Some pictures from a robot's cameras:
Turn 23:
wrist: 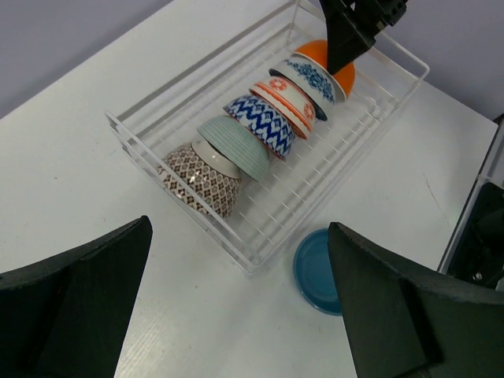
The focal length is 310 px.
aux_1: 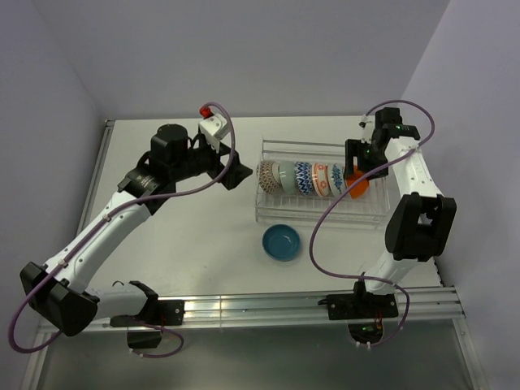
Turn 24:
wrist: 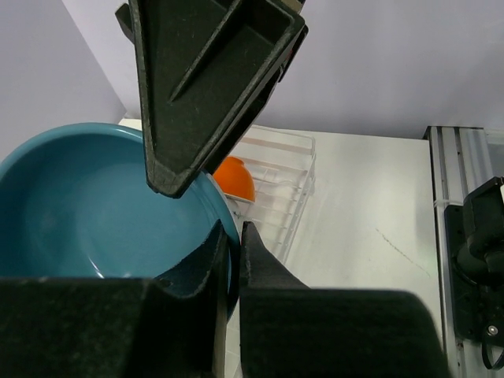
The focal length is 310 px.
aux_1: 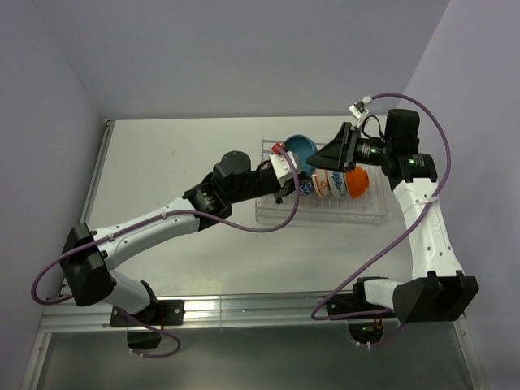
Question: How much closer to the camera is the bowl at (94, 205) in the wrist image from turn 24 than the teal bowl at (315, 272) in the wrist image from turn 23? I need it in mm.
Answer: 281mm

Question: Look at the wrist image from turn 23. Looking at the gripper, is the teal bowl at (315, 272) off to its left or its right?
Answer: right

